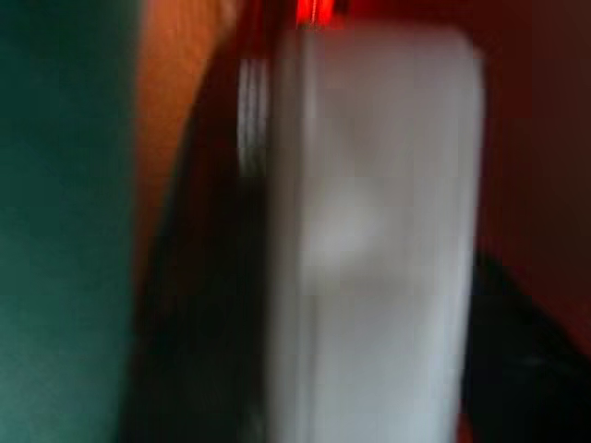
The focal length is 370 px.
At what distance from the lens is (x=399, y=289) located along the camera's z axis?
57 mm

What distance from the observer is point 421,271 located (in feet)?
0.178

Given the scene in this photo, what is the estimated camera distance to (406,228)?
0.057 meters

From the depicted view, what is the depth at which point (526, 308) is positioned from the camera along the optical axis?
0.194 feet

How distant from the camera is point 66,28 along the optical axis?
5.7cm

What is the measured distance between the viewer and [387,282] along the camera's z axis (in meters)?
0.058
